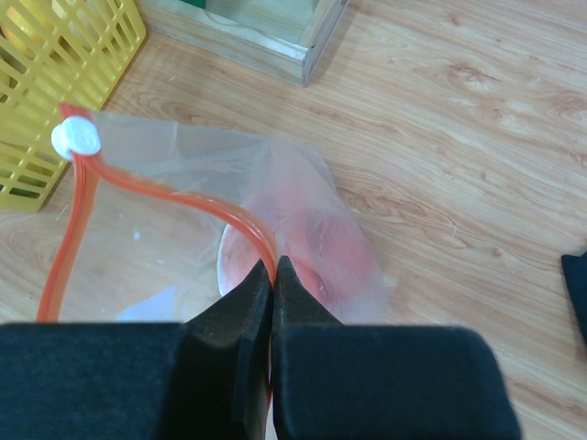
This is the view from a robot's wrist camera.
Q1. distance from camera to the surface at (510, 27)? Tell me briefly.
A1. The camera is 0.417 meters from the surface at (510, 27).

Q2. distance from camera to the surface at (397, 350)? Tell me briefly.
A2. The camera is 0.032 meters from the surface at (397, 350).

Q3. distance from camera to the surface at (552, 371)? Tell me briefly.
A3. The camera is 0.343 meters from the surface at (552, 371).

